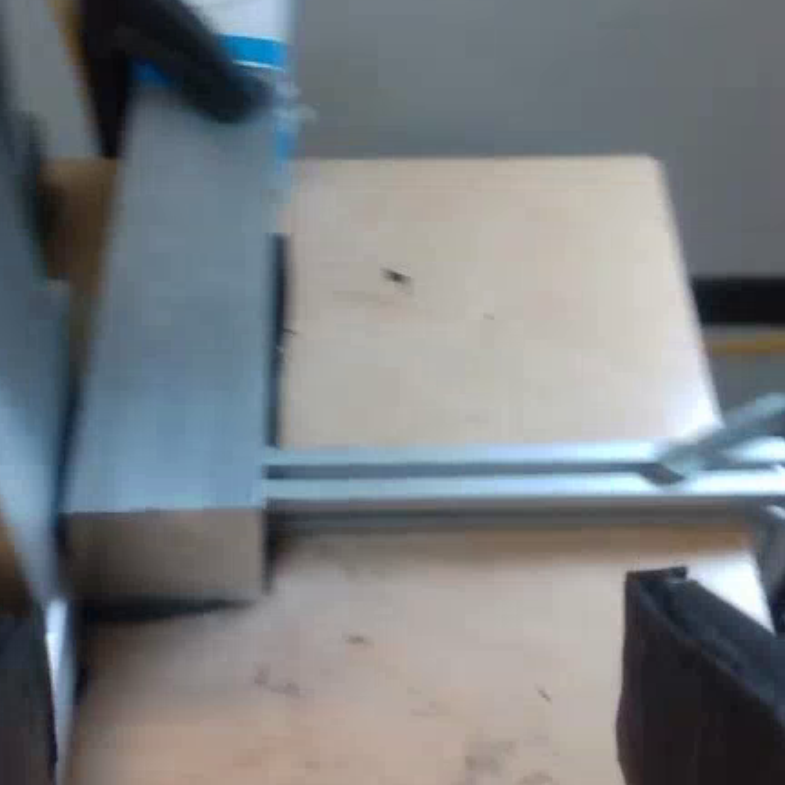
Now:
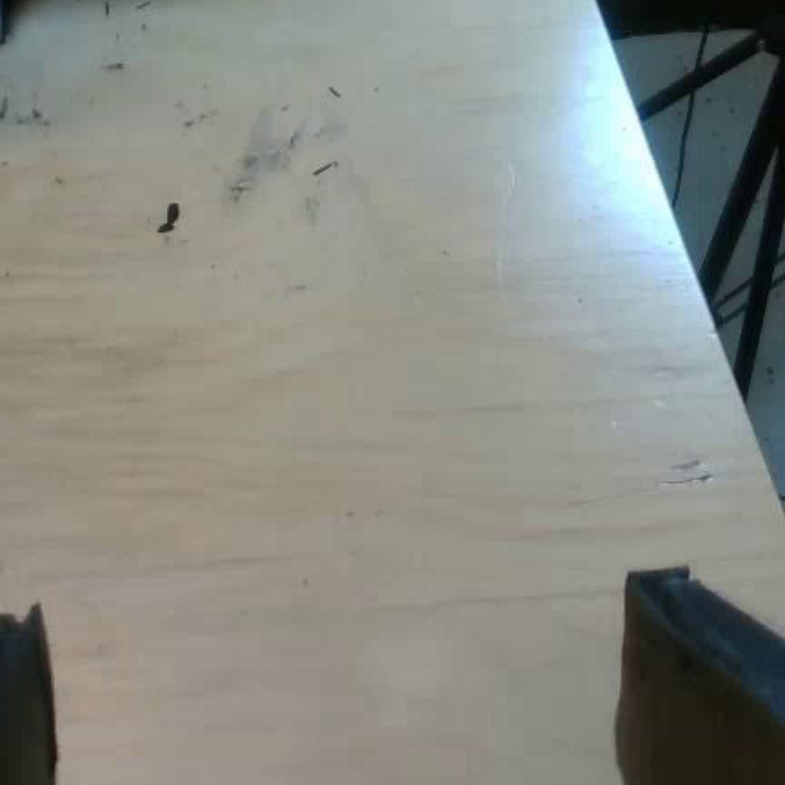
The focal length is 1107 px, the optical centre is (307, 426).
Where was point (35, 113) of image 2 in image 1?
[287, 682]
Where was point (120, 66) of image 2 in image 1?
[361, 639]
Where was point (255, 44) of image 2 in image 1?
[473, 630]
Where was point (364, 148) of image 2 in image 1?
[569, 763]
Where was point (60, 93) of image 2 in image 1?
[310, 662]
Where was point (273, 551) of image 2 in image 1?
out of view
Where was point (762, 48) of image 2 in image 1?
out of view
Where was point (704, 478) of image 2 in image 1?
out of view
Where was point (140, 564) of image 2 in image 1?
out of view
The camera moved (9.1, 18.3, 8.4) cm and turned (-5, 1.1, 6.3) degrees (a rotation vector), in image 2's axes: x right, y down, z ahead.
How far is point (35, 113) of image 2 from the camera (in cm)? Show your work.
In image 1: (287, 682)
Lens distortion: small
With the camera's turn undone = (287, 682) rotated by (5, -1.1, -6.3) degrees = (289, 584)
Parallax in y = 584 - 113 = 471 px
Pixels from centre = 584 - 426 = 158 px
Depth = (focal length * move down - pixels from centre * move ahead) / parallax = (1107 * 18.3 - 158 * 8.4) / 471 = (20258.1 - 1327.2) / 471 = 18930.9 / 471 = 40.2 cm
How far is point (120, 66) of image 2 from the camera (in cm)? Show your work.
In image 1: (361, 639)
Lens distortion: small
With the camera's turn undone = (361, 639) rotated by (5, -1.1, -6.3) degrees = (357, 534)
Parallax in y = 534 - 66 = 468 px
Pixels from centre = 534 - 426 = 108 px
Depth = (focal length * move down - pixels from centre * move ahead) / parallax = (1107 * 18.3 - 108 * 8.4) / 468 = (20258.1 - 907.2) / 468 = 19350.9 / 468 = 41.3 cm
